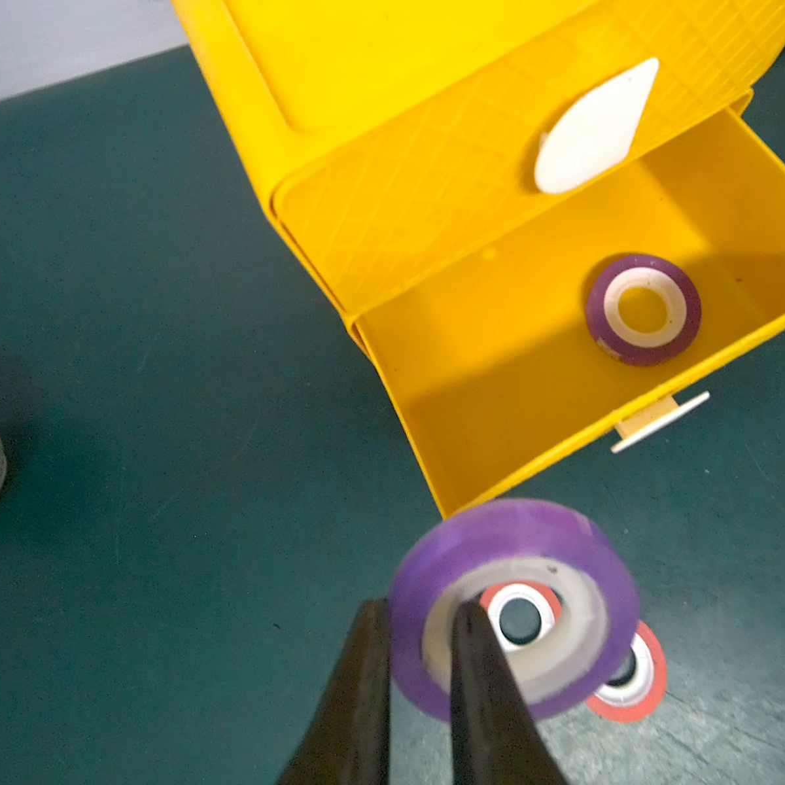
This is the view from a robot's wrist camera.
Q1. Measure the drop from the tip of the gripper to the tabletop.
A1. 0.192 m

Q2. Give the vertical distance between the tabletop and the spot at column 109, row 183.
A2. 0.000 m

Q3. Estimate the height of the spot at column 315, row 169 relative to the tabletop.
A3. 0.214 m

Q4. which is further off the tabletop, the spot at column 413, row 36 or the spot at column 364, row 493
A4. the spot at column 413, row 36

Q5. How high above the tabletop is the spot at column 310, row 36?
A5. 0.216 m

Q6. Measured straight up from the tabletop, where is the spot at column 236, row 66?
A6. 0.218 m

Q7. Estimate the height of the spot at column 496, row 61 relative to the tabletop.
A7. 0.214 m

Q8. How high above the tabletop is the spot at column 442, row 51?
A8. 0.215 m

